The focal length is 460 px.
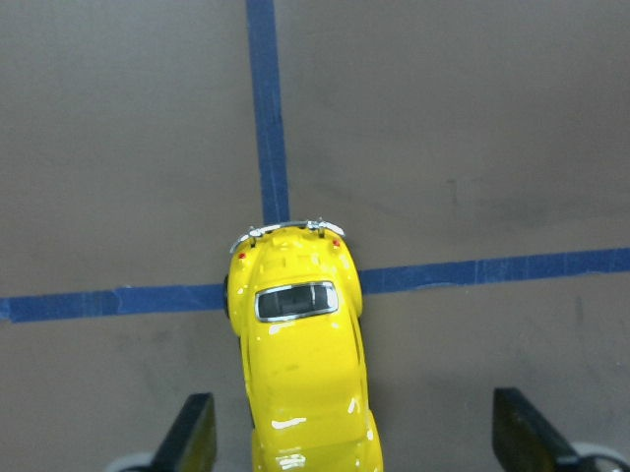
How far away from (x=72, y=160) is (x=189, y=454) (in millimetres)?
113

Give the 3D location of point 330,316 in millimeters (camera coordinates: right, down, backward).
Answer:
(4, 25, -144)

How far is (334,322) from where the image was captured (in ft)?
0.47

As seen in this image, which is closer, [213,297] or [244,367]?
[244,367]

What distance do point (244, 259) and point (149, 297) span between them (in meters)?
0.05

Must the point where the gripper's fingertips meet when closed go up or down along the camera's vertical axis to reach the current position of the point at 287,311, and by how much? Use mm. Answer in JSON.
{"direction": "up", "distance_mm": 34}

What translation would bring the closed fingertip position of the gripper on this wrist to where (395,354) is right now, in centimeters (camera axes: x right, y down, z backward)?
(2.0, -1.0, -2.3)

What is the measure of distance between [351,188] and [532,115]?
74 millimetres

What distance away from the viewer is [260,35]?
0.17 metres

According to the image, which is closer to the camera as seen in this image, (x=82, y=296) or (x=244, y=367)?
(x=244, y=367)

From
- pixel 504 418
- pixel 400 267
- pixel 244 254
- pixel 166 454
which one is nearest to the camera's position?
pixel 166 454

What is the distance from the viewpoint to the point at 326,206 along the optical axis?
174 millimetres

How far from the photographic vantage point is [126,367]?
0.18 metres

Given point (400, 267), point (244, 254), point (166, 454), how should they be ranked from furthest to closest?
point (400, 267), point (244, 254), point (166, 454)

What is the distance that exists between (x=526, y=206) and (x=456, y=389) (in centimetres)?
7.9

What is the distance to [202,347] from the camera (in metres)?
0.18

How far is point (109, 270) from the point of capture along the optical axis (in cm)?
17.3

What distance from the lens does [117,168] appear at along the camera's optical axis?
0.17m

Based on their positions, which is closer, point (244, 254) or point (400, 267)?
point (244, 254)

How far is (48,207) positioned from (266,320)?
0.09 m

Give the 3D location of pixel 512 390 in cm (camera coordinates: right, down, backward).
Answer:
(6.0, 4.8, -14.1)

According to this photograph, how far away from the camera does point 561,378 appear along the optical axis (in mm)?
189

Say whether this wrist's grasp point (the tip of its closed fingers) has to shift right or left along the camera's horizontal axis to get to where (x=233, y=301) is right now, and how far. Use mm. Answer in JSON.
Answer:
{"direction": "left", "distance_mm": 40}

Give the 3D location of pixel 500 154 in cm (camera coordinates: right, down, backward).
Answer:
(7.0, -3.1, -17.6)

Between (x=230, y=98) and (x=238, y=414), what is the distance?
0.403 ft

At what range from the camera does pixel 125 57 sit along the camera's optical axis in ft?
0.54

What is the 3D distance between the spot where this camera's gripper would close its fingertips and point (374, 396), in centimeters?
2.9
